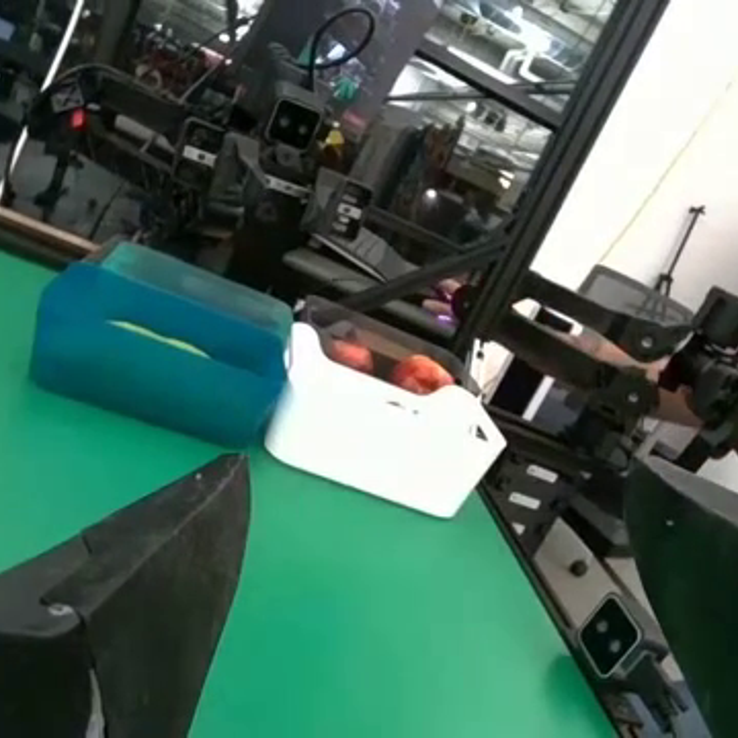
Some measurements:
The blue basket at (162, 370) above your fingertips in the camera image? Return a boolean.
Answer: True
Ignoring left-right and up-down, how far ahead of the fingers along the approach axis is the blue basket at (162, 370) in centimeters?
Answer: 34.9cm
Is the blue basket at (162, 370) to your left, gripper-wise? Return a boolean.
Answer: True
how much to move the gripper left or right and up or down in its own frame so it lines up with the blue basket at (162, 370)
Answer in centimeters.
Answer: 16.0cm to the left / 10.2cm down
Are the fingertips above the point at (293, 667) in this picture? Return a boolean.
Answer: True
